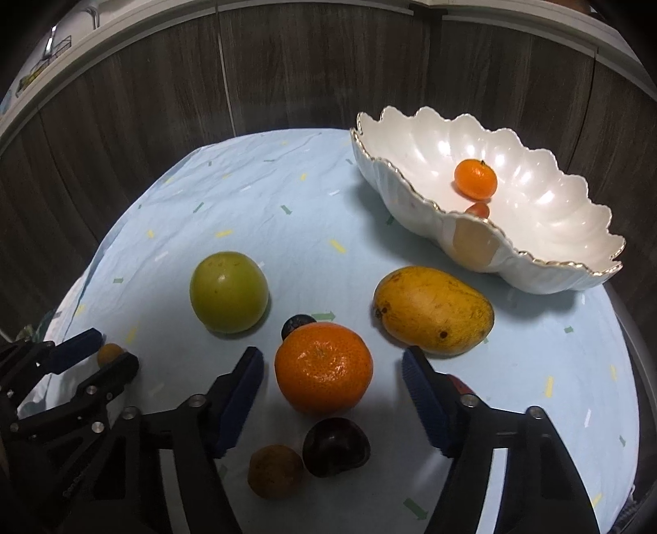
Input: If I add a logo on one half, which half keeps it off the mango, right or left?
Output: left
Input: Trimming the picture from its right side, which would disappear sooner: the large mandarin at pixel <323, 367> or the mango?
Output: the mango
